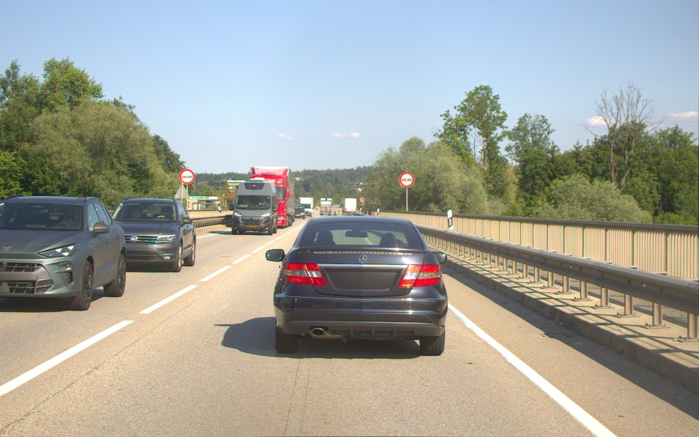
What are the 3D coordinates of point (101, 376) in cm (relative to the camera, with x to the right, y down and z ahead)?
(-219, 144, 1112)

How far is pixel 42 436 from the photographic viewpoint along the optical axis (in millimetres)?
8216

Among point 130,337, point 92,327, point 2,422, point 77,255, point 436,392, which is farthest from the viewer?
point 77,255

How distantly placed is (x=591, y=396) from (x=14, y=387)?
480cm

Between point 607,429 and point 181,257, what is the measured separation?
62.8ft

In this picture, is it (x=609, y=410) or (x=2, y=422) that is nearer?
(x=2, y=422)

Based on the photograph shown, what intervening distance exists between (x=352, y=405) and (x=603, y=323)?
6.33m

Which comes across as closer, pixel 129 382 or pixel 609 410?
pixel 609 410

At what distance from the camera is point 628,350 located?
12.8 metres

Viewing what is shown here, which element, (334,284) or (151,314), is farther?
(151,314)

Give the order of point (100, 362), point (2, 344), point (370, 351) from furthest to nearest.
point (2, 344) → point (100, 362) → point (370, 351)

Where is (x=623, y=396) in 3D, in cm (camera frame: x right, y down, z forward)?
(230, 150, 1037)

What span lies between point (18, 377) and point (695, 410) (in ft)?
18.8

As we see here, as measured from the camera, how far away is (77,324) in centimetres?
1578

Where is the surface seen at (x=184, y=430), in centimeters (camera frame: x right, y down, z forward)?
(-111, 147, 851)

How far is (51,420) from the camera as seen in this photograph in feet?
28.9

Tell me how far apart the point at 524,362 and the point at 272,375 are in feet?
9.13

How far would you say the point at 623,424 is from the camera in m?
8.98

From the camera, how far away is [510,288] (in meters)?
21.9

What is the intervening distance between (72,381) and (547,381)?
422 centimetres

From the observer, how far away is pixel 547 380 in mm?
11250

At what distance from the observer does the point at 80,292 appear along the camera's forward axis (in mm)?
16782

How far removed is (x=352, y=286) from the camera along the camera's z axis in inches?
440
